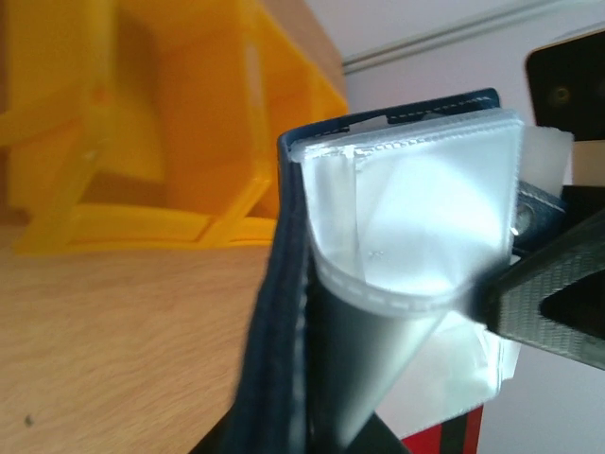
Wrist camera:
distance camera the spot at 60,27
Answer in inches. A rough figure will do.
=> 6 inches
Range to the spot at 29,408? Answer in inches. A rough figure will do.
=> 7 inches
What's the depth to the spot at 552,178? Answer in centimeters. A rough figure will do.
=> 14 centimeters
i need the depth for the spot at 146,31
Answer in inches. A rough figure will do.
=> 10 inches
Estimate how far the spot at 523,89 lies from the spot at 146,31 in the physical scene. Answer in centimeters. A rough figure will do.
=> 68 centimeters
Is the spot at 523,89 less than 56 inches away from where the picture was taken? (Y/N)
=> Y
